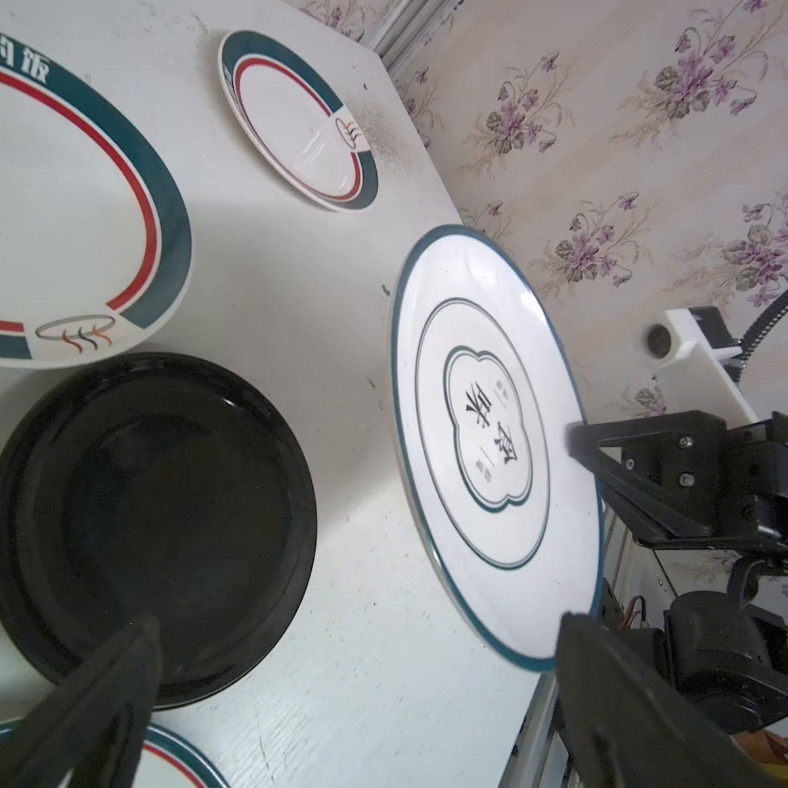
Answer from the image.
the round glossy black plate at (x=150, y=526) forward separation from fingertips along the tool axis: 99 mm
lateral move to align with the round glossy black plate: Left by 98 mm
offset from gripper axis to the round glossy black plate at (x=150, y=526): Left by 98 mm, down by 60 mm
